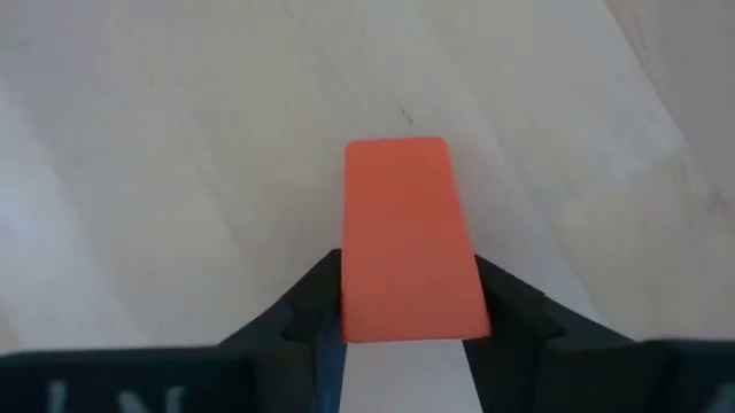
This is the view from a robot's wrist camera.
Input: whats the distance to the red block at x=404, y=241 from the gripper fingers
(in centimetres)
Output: 2.9 cm
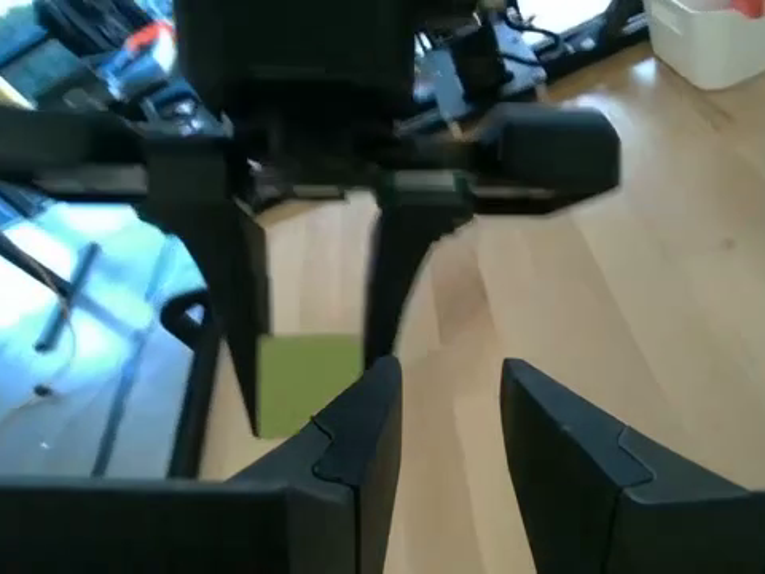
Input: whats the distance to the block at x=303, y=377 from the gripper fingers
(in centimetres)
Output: 6.4 cm
